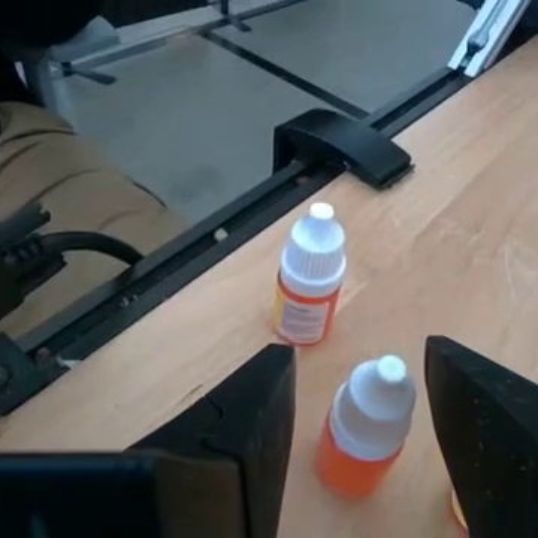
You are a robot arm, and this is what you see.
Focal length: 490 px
Query: If the jaws kept going straight ahead, would they pass within 20 millimetres of the black frame rail at x=235, y=214?
Result: no
Query: How far does the black frame rail at x=235, y=214 lie from the point of view of this shot? Report lengths in mm.
Result: approx. 190 millimetres
